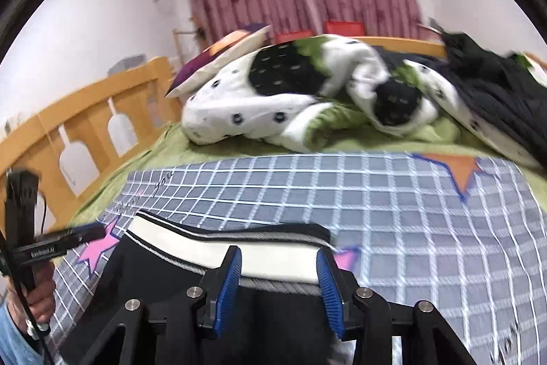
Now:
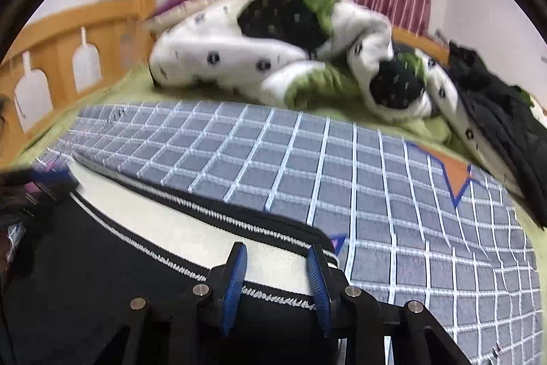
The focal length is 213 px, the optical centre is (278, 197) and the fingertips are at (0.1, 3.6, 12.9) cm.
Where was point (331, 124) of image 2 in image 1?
[345, 157]
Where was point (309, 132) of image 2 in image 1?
[328, 171]
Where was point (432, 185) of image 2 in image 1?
[437, 189]
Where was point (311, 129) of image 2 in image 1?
[329, 168]
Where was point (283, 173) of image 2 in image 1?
[311, 210]
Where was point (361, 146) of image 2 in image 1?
[371, 170]
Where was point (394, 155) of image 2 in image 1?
[399, 170]
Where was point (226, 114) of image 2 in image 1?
[259, 168]
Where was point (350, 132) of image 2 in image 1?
[361, 161]
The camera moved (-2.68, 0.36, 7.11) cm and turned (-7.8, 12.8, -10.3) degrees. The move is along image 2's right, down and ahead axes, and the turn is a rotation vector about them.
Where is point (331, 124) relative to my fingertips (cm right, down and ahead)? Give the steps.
In image 1: (345, 157)
Lens distortion: small
Without the rotation = (345, 157) rotated by (7.8, -12.8, 10.3) degrees = (305, 137)
Disparity in x = 305 − 331 = -26 px
Pixels from centre = 305 − 278 = 27 px
Depth = (focal length × move right − pixels from centre × move ahead) / disparity = (213 × (-2.68) − 27 × 7.11) / (-26) = (-570.84 − 191.97) / (-26) = -762.81 / (-26) = 29.3 cm
Right of the camera ≈ 7.9 cm
Down from the camera ≈ -10.7 cm
From the fingertips = (right, down, depth) − fingertips = (7.9, -10.7, 29.3) − (0.1, 3.6, 12.9) = (7.8, -14.3, 16.4) cm
Is that point where the fingertips would close? no
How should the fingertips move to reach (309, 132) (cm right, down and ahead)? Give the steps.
In image 1: (328, 171)
Lens distortion: small
Without the rotation = (328, 171) rotated by (7.8, -12.8, 10.3) degrees = (287, 147)
Disparity in x = 287 − 309 = -22 px
Pixels from centre = 287 − 278 = 9 px
Depth = (focal length × move right − pixels from centre × move ahead) / disparity = (213 × (-2.68) − 9 × 7.11) / (-22) = (-570.84 − 63.99) / (-22) = -634.83 / (-22) = 28.9 cm
Right of the camera ≈ 4.5 cm
Down from the camera ≈ -9.1 cm
From the fingertips = (right, down, depth) − fingertips = (4.5, -9.1, 28.9) − (0.1, 3.6, 12.9) = (4.4, -12.7, 16.0) cm
Is that point where the fingertips would close? no
